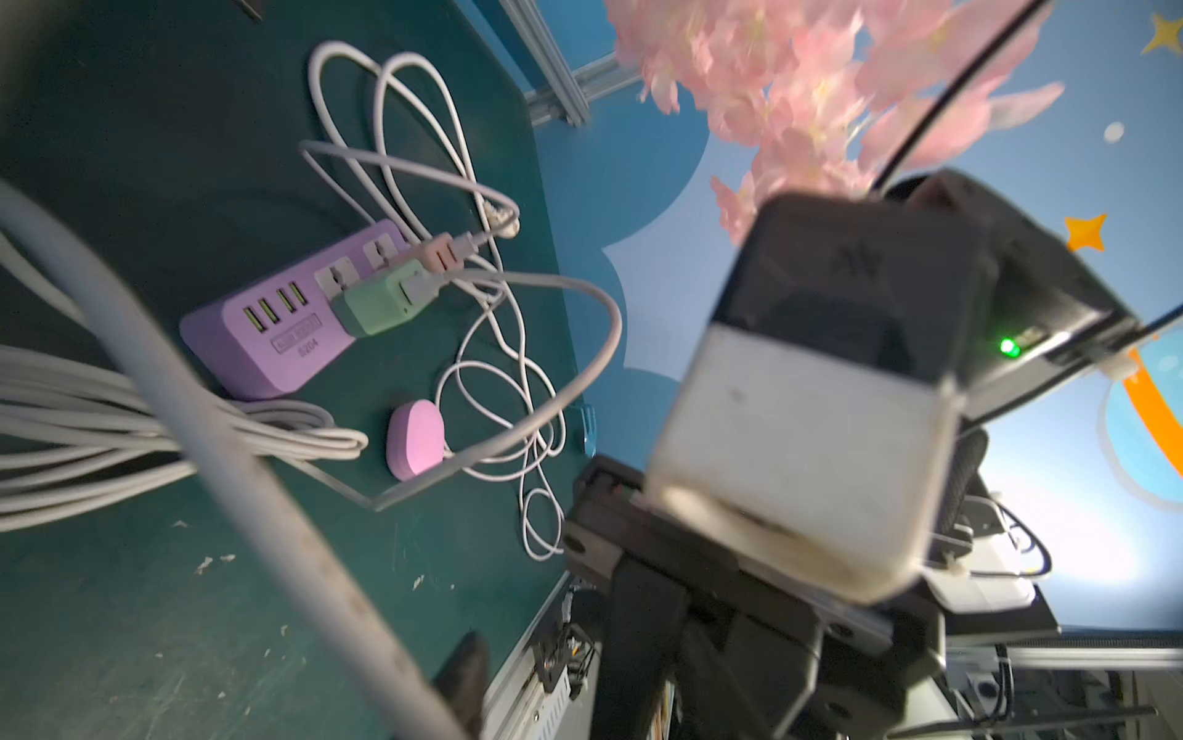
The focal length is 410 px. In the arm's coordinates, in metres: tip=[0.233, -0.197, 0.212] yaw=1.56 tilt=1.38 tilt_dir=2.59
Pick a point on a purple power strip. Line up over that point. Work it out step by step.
Purple power strip: pixel (269, 346)
Where the gripper would land: (92, 650)
Offset right in the picture ≈ -0.002 m
Offset up in the picture ≈ 0.123 m
Picture right, in the arm's axes = (cos(yaw), sin(yaw)) = (cos(1.56), sin(1.56)) = (0.011, 1.000)
Picture up, in the arm's axes = (-sin(yaw), cos(yaw)) = (-1.000, 0.011)
Move = offset right · picture right + offset up · picture up = -0.002 · (0.011, 1.000) + 0.123 · (-1.000, 0.011) = (-0.123, -0.001) m
Target = tip + move = (0.233, -0.197) + (-0.123, -0.001) = (0.110, -0.198) m
Length of the move = √((-0.123)² + (-0.001)²) = 0.123 m
Already lined up (within 0.02 m)? 0.123 ≥ 0.02, so no
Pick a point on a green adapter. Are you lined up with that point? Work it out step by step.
Green adapter: pixel (385, 300)
Where the gripper would land: (92, 650)
Offset right in the picture ≈ 0.024 m
Offset up in the picture ≈ 0.162 m
Picture right, in the arm's axes = (cos(yaw), sin(yaw)) = (cos(1.56), sin(1.56)) = (0.011, 1.000)
Picture up, in the arm's axes = (-sin(yaw), cos(yaw)) = (-1.000, 0.011)
Move = offset right · picture right + offset up · picture up = 0.024 · (0.011, 1.000) + 0.162 · (-1.000, 0.011) = (-0.162, 0.026) m
Target = tip + move = (0.233, -0.197) + (-0.162, 0.026) = (0.071, -0.171) m
Length of the move = √((-0.162)² + 0.026²) = 0.164 m
Lined up (within 0.02 m)? 0.164 ≥ 0.02, so no
